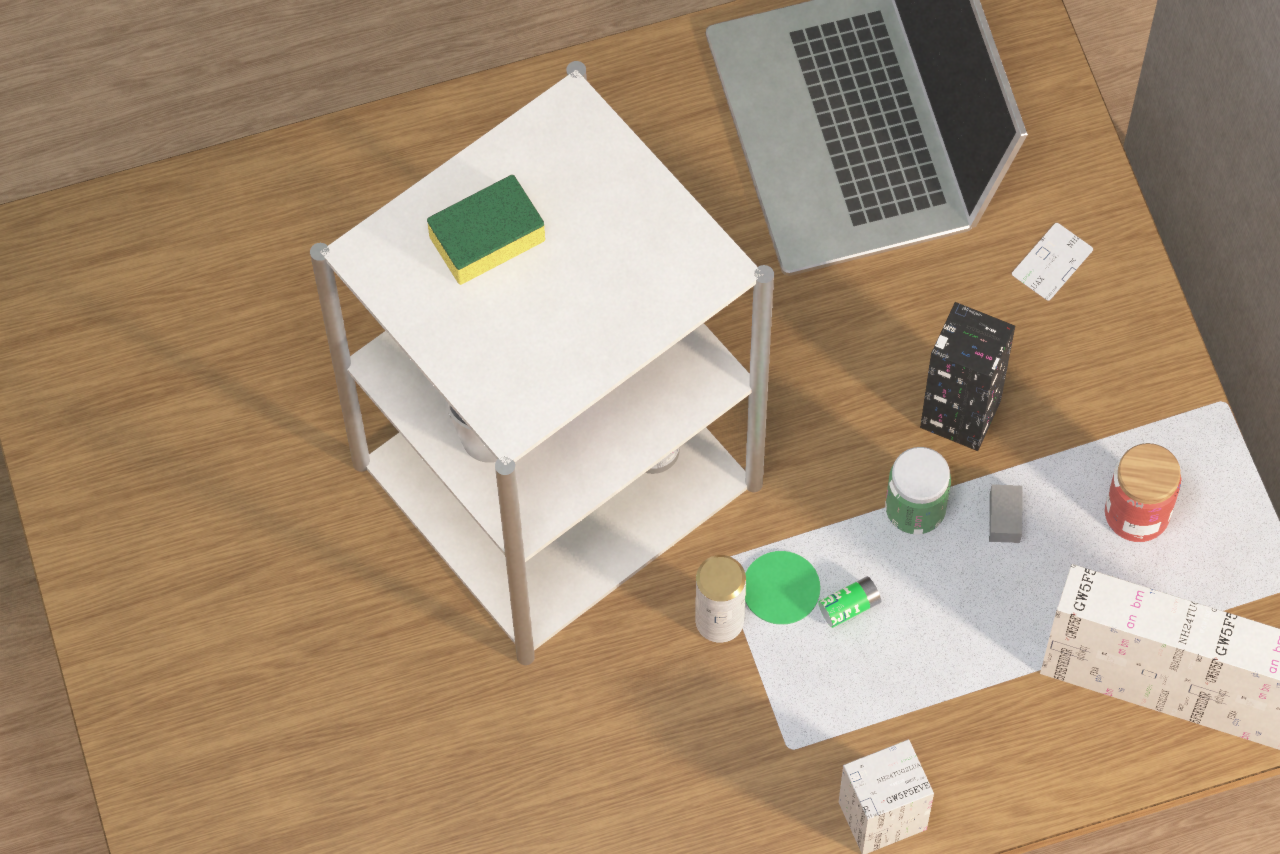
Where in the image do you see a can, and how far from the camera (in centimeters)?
(720, 598), 395.5 centimeters

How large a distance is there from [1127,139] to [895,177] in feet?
2.915

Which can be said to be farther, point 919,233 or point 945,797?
point 919,233

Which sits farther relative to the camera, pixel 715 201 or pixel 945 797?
pixel 715 201

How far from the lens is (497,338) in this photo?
143.27 inches

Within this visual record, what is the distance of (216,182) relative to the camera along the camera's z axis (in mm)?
4309

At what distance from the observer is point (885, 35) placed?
4.364 m

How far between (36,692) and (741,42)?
1.289m

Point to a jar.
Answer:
(1143, 492)

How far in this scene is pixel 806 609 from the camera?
4.086 meters

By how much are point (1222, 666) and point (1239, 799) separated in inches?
36.97

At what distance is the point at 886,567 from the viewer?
4110 mm

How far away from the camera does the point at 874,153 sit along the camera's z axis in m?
4.302

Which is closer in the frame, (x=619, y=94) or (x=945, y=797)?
(x=945, y=797)

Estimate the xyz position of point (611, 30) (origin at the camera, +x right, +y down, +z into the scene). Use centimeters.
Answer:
(-4.0, -55.4, 522.1)

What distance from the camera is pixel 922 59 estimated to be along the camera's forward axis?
14.174 feet

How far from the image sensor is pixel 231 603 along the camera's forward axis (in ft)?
13.452

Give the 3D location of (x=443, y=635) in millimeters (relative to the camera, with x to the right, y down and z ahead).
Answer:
(-215, 228, 4083)

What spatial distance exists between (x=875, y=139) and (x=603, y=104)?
647mm
